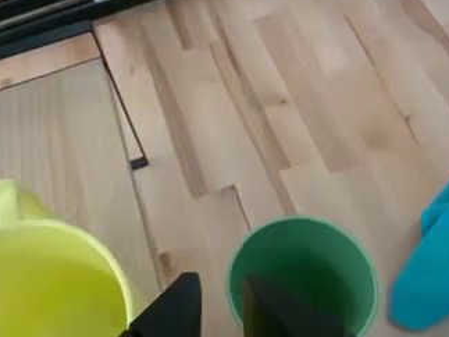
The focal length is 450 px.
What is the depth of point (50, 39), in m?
0.556
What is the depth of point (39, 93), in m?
0.325
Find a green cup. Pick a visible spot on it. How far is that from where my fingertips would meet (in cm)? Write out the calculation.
Where the fingertips would meet: pixel (222, 293), depth ≈ 11.0 cm
Green cup: pixel (298, 251), depth ≈ 31.7 cm
Forward = object depth − fingertip depth = 31.7 − 11.0 = 20.7 cm
Right of the fingertips ≈ 7.3 cm
Down from the fingertips ≈ 0.7 cm
Distance = √(forward² + right² + down²) = √(20.7² + 7.3² + 0.7²) = 22.0 cm
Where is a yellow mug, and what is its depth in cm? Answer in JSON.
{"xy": [27, 304], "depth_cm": 20.7}
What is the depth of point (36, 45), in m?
0.555
